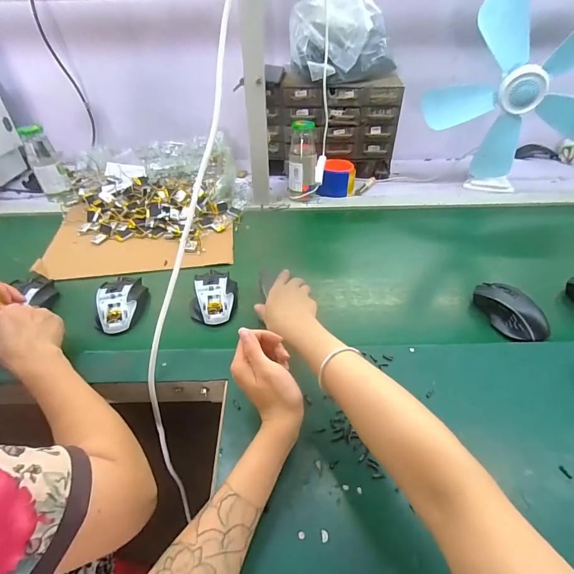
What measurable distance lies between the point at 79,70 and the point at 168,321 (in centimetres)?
74.9

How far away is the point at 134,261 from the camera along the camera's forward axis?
0.701 meters

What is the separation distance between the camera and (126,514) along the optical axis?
0.357m

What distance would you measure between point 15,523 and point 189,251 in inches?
19.14

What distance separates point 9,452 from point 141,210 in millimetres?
547

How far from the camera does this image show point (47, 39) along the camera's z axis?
82.3 centimetres

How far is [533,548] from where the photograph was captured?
22.6cm

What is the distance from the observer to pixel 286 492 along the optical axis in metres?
0.372

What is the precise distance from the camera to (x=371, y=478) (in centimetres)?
38.2

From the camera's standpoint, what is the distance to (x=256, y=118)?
0.708 metres

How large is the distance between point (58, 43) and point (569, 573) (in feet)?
3.913

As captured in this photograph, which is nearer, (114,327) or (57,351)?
(57,351)

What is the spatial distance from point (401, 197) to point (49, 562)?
843mm

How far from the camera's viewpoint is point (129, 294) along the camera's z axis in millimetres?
574

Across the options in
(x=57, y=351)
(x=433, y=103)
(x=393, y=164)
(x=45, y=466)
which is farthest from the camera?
(x=393, y=164)

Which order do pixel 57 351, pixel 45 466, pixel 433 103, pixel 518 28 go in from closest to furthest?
pixel 45 466
pixel 57 351
pixel 518 28
pixel 433 103

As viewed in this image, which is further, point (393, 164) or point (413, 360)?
point (393, 164)

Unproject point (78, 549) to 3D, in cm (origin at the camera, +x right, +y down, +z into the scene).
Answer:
(-17.9, 22.6, 31.1)

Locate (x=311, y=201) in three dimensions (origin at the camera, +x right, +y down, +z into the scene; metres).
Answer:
(0.057, -0.198, 0.837)

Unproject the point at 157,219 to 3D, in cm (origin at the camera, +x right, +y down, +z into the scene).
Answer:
(-26.9, -14.0, 74.9)

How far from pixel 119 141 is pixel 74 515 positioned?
38.12 inches

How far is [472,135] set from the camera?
1.021 metres
